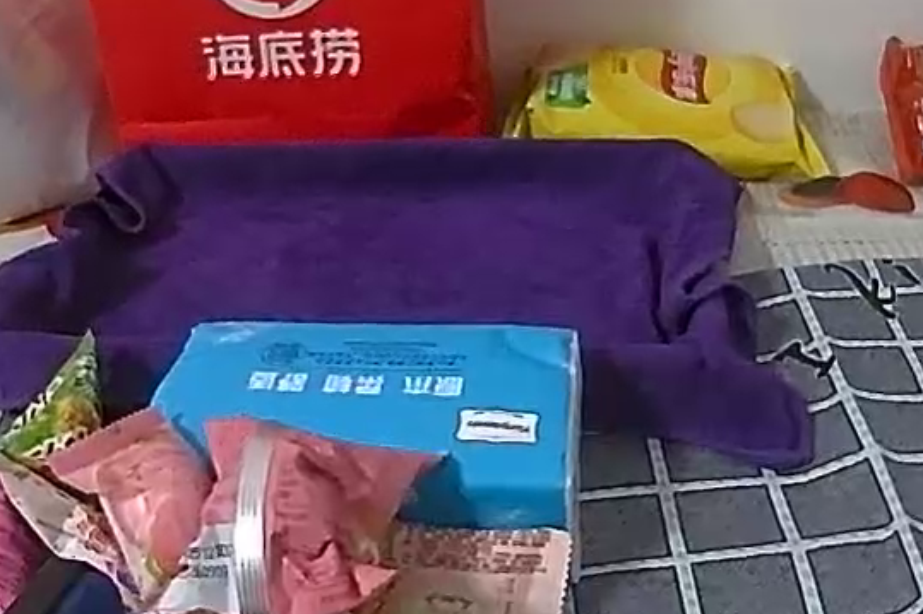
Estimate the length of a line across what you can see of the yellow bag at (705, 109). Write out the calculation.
Real span ≈ 16.5 cm
Edges: (534, 78), (803, 127)
Span in the image = √((803 − 534)² + (127 − 78)²) = 273 px
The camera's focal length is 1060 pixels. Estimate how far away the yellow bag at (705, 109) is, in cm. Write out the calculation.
Distance = focal length × real span ÷ span in the image = 1060 × 16.5 ÷ 273 = 64.1 cm
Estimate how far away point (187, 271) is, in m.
0.54
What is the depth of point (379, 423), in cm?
34.9
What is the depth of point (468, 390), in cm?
36.0
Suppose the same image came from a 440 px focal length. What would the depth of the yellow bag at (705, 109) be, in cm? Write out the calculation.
Distance = focal length × real span ÷ span in the image = 440 × 16.5 ÷ 273 = 26.6 cm
